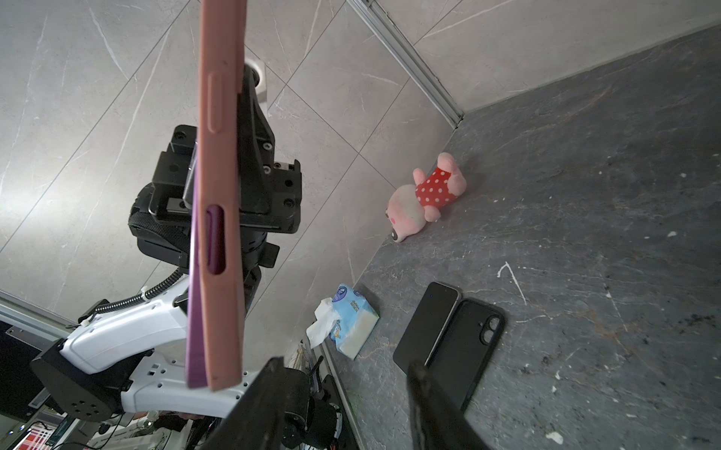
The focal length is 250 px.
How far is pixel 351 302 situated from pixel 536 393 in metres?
0.34

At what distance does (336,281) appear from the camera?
756 mm

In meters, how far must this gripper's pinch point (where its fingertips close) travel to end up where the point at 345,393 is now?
0.47

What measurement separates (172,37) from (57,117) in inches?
10.96

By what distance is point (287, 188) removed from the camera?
206mm

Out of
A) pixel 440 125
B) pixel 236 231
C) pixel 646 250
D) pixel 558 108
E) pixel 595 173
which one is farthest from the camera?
pixel 440 125

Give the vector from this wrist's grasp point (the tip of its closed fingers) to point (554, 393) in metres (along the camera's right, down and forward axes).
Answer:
(0.205, 0.105, 0.155)

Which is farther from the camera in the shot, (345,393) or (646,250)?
(345,393)

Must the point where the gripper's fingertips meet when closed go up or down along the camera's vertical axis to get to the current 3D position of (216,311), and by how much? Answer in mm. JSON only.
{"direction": "up", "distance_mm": 25}

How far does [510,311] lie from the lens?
1.070ft

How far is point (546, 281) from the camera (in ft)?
1.03

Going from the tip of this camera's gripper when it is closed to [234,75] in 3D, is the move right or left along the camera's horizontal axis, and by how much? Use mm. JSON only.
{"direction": "left", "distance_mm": 38}

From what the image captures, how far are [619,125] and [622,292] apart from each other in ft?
0.78

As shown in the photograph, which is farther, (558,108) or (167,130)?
(167,130)

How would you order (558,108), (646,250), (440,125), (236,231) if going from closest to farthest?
1. (236,231)
2. (646,250)
3. (558,108)
4. (440,125)

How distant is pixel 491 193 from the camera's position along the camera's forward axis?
18.48 inches

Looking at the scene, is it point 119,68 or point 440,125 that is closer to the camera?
point 119,68

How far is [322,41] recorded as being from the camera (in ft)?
2.14

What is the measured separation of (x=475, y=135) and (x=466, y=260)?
0.35 metres

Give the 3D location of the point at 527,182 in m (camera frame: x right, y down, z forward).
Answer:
(0.299, -0.067, 0.418)

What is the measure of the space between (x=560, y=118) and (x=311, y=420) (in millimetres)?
637

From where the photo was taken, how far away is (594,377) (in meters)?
0.23

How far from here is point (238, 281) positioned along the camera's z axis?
8.6 centimetres

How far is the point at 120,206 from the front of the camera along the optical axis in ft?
1.84

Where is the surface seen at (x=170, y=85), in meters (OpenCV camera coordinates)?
(-0.396, -0.293, 0.565)

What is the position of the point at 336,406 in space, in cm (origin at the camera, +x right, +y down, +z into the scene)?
(-2.0, 31.0, 46.2)

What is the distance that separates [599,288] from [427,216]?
0.29 meters
